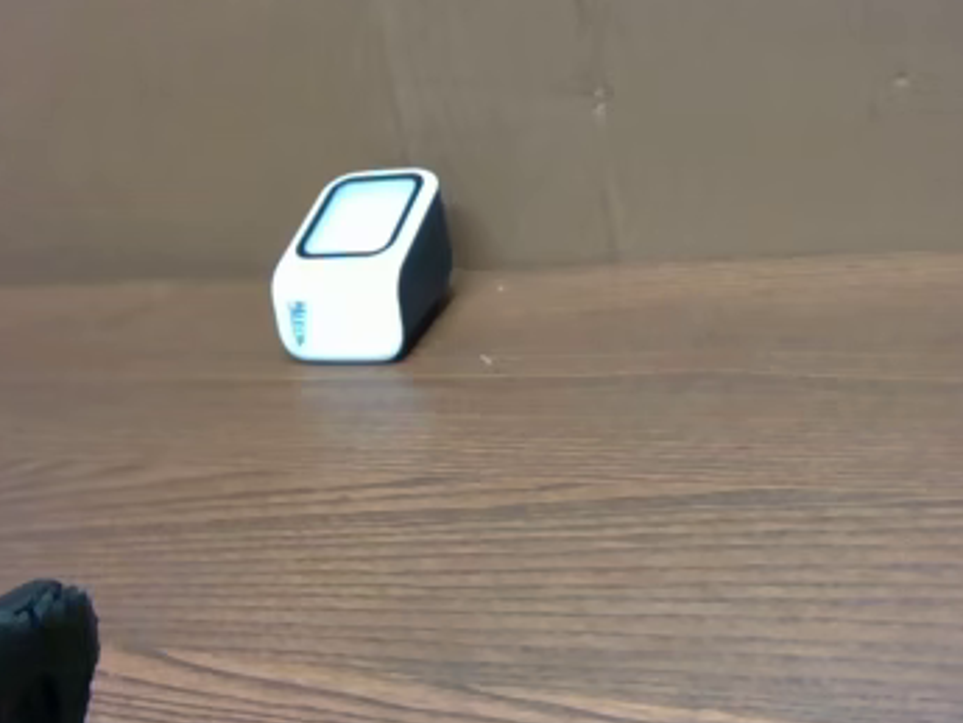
Would you mind estimating how wide the scanner is? Answer in centimeters. Answer: 11.5 cm
Camera-to-scanner range? Answer in centimeters. Answer: 55.8 cm
